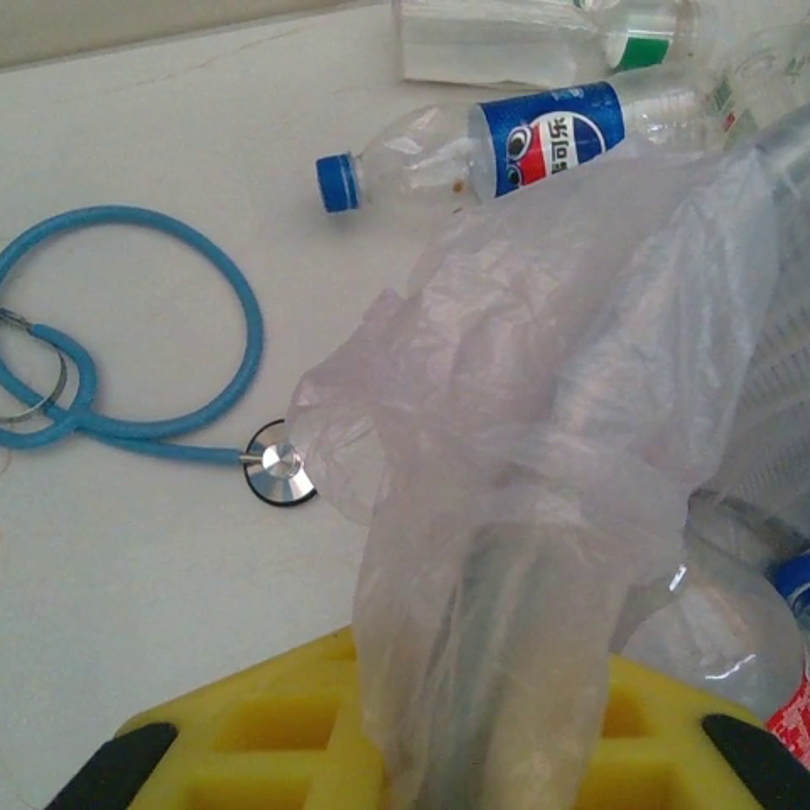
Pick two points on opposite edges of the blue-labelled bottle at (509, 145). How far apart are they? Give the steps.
True size ≈ 23.6 cm
Edges: (320, 179), (712, 109)
Size in the image = sqrt((712 - 320)^2 + (179 - 109)^2) = 398 px
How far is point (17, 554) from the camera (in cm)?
32.9
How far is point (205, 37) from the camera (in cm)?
44.0
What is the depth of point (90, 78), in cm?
42.4
